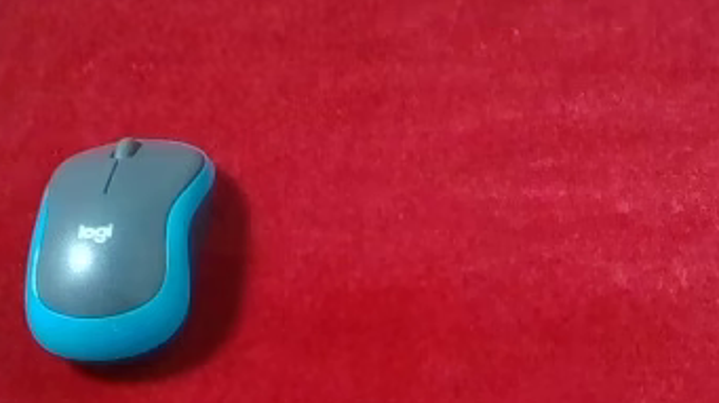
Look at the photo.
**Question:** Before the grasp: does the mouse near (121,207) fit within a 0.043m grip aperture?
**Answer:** Nope.

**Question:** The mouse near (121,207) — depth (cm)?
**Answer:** Approximately 42.5cm.

